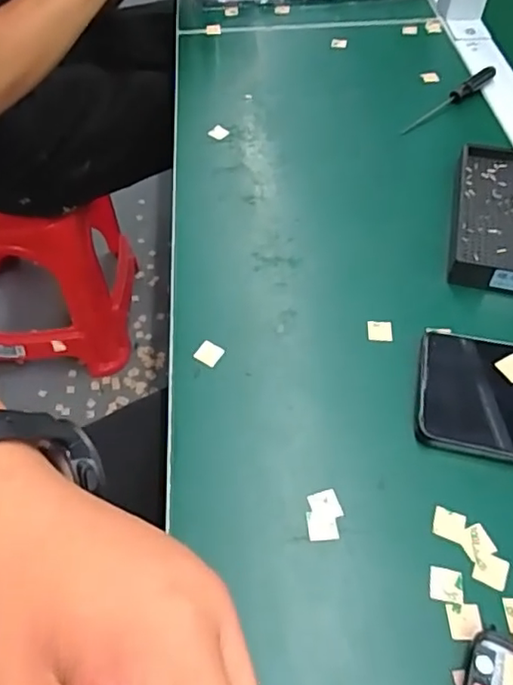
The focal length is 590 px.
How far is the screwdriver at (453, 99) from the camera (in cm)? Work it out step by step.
Opposite edges: (403, 135), (494, 67)
True span parallel to the image plane ~ 10.6 cm
Span in pixels = sqrt((494 - 403)**2 + (135 - 67)**2) = 114 px
Distance = focal length * true span / span in pixels = 590 * 10.6 / 114 = 54.9 cm
